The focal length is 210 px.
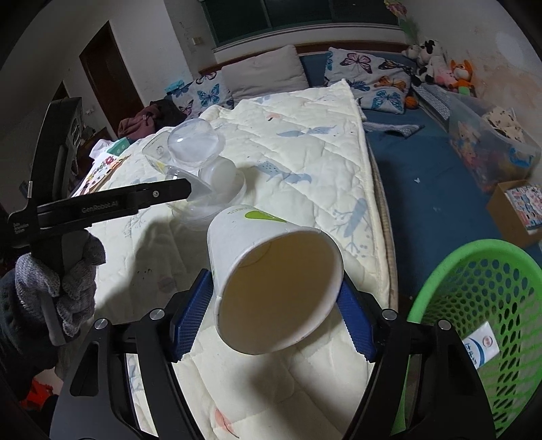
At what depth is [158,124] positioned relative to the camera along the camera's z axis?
1.516 m

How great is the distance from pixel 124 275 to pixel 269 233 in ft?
0.718

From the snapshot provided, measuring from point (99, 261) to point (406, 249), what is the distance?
58.4 cm

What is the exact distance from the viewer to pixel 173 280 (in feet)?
0.586

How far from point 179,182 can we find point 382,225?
0.186 m

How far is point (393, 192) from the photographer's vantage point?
57.9 centimetres

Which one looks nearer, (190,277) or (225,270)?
(225,270)

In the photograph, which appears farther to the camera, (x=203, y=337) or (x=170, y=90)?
(x=170, y=90)

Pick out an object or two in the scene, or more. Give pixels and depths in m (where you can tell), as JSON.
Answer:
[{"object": "green basket", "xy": [473, 304]}, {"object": "white paper cup", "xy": [271, 270]}, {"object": "quilt", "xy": [304, 152], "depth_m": 0.266}]

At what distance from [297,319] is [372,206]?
0.126m

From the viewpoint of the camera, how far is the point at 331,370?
101 millimetres

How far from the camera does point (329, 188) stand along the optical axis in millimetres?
209

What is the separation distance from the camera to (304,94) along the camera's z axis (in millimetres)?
417

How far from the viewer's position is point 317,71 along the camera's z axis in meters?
1.179

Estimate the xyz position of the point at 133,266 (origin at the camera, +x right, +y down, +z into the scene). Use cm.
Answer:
(-16.5, 5.7, 20.4)

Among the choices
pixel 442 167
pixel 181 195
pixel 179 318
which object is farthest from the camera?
pixel 442 167

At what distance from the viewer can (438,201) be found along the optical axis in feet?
1.648

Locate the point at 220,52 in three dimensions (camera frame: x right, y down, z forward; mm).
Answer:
(-596, -1884, 1757)
